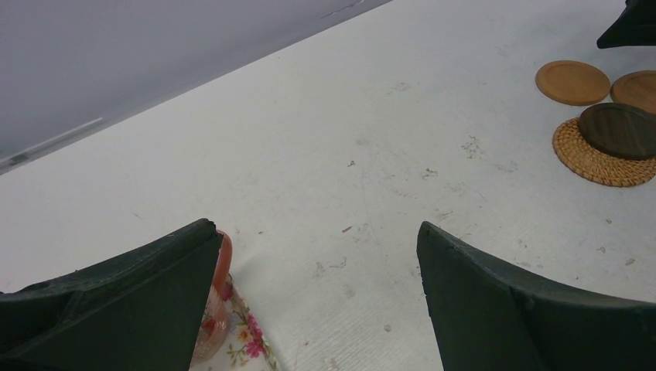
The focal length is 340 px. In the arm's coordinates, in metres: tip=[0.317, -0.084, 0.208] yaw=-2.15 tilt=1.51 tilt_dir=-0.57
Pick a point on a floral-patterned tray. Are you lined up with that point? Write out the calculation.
Floral-patterned tray: at (244, 355)
Spot straight below the gripper: (340, 333)
Offset right in the picture ≈ -0.088 m
Offset up in the picture ≈ -0.019 m
Picture right, in the arm's axes = (cos(yaw), sin(yaw)) = (cos(-2.15), sin(-2.15)) = (-0.547, -0.837)
Picture up, in the arm's axes = (-sin(yaw), cos(yaw)) = (0.837, -0.547)
Move = offset right × picture right + offset up × picture up = -0.088 × (-0.547, -0.837) + (-0.019) × (0.837, -0.547) = (0.032, 0.084) m
Goal = tip + move = (0.317, -0.084) + (0.032, 0.084) = (0.349, 0.000) m
Distance to move = √(0.032² + 0.084²) = 0.090 m
Lined up (within 0.02 m)? 0.090 ≥ 0.02, so no
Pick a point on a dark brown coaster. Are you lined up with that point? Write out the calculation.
Dark brown coaster: at (616, 125)
Spot straight below the gripper: (340, 333)
Offset right in the picture ≈ 0.337 m
Offset up in the picture ≈ 0.228 m
Picture right, in the arm's axes = (cos(yaw), sin(yaw)) = (cos(-2.15), sin(-2.15)) = (-0.547, -0.837)
Picture up, in the arm's axes = (-sin(yaw), cos(yaw)) = (0.837, -0.547)
Move = offset right × picture right + offset up × picture up = 0.337 × (-0.547, -0.837) + 0.228 × (0.837, -0.547) = (0.006, -0.407) m
Goal = tip + move = (0.317, -0.084) + (0.006, -0.407) = (0.323, -0.491) m
Distance to move = √(0.006² + (-0.407)²) = 0.407 m
Lined up (within 0.02 m)? 0.407 ≥ 0.02, so no
